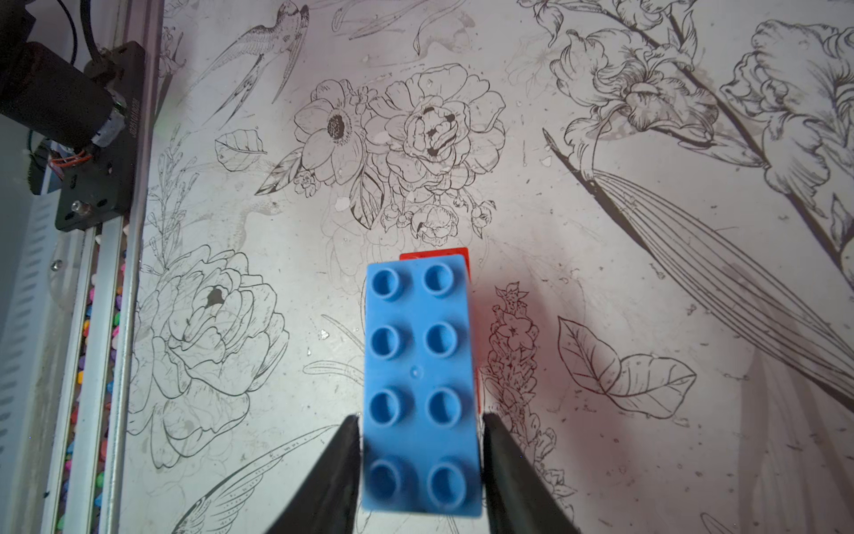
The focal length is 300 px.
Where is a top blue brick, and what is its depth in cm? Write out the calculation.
Position in the image: (422, 453)
Opposite edges: (364, 385), (474, 385)
Apparent size = 474 - 364 = 110 px
Physical size ≈ 3.1 cm
Depth = focal length * physical size / apparent size = 300 * 3.1 / 110 = 8.5 cm
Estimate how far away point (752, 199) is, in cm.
16.5
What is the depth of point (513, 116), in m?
0.21
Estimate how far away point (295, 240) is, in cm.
22.1
